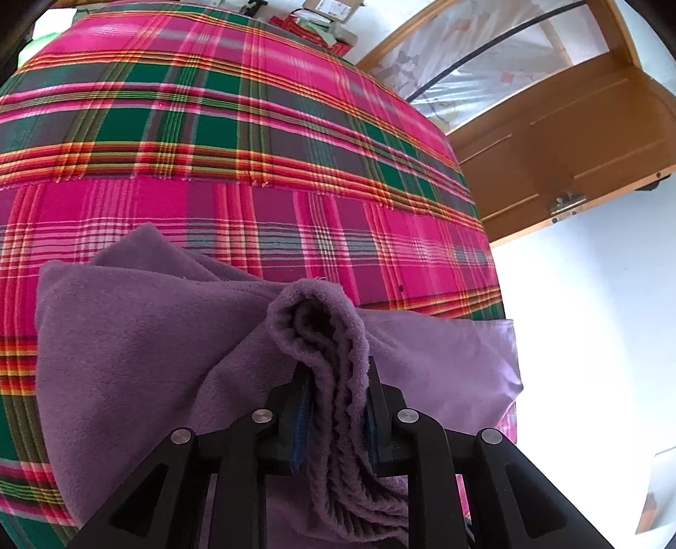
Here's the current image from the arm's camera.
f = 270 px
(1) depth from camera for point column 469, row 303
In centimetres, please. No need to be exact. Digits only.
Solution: 33
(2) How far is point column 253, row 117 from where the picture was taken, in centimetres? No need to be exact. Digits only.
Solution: 21
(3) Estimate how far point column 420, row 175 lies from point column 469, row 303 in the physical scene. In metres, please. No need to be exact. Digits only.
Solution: 0.19
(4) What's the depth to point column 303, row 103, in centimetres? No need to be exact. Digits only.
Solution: 26
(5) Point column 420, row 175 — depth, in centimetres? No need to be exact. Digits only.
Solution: 36
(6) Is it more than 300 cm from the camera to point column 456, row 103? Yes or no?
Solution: No.
